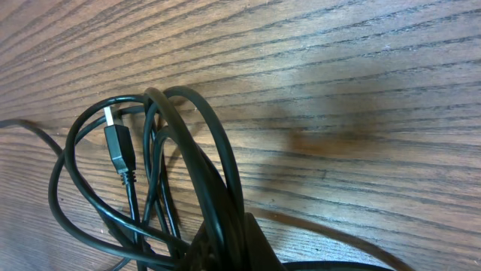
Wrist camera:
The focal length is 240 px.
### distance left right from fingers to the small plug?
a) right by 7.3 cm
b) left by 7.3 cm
b

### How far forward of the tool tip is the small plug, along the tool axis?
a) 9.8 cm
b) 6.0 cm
b

